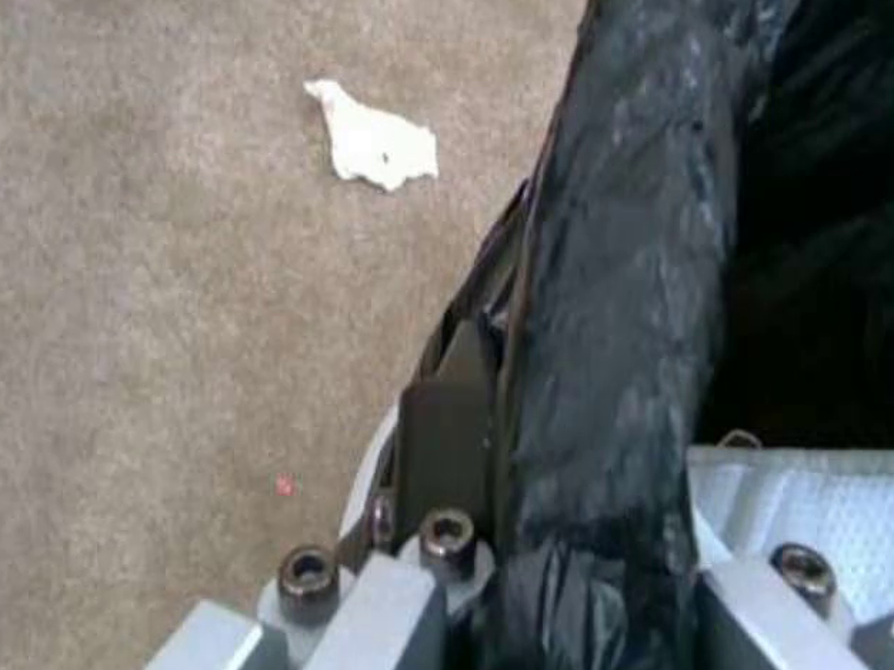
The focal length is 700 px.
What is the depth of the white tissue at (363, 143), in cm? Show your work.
Actual size ≈ 6.7 cm
Edge pixels: (345, 180), (381, 110)
Apparent size = √((381 - 345)² + (180 - 110)²) = 79 px
Distance from the camera = focal length × actual size / apparent size = 700 × 6.7 / 79 = 59.4 cm
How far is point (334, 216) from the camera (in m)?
0.594
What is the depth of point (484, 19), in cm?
74.2
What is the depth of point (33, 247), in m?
0.500
